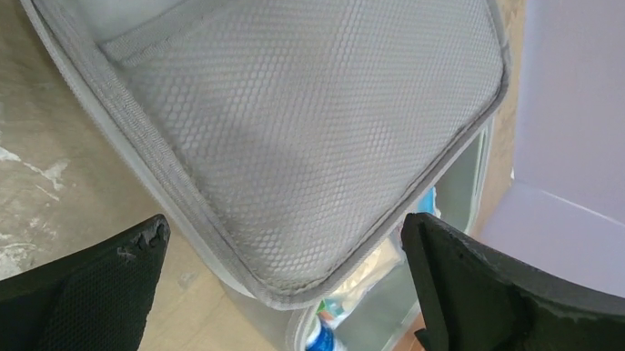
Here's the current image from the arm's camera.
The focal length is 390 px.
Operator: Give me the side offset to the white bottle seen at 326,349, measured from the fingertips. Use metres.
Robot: right 0.018 metres
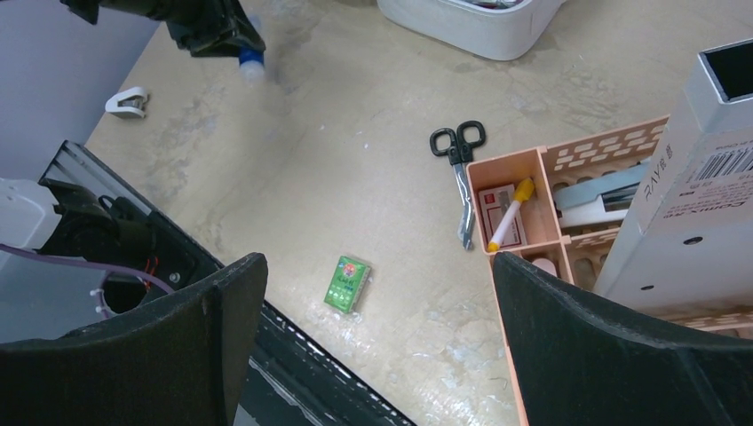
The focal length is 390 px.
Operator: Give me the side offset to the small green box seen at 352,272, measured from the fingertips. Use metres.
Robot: left 0.034 metres
